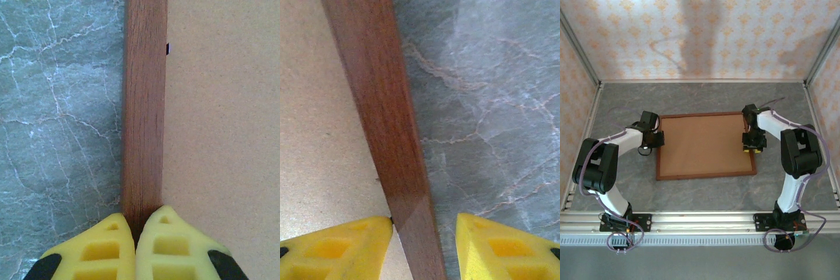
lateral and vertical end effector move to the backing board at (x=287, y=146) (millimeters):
left 49, then up 33
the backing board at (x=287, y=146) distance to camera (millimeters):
85
